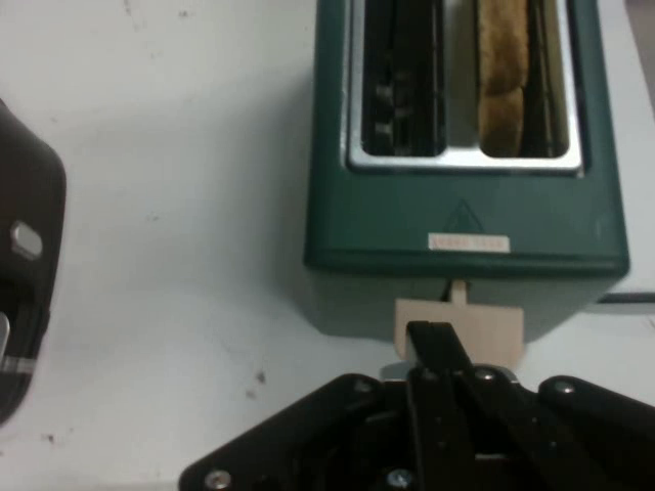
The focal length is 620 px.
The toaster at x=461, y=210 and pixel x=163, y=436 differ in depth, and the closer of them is the toaster at x=461, y=210.
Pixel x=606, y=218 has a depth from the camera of 238 millimetres.
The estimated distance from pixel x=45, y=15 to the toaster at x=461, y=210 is 406 millimetres.
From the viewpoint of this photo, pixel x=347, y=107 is 261 millimetres away.
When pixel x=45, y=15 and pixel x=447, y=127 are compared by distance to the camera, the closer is pixel x=447, y=127.
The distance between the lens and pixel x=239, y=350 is 400 millimetres.
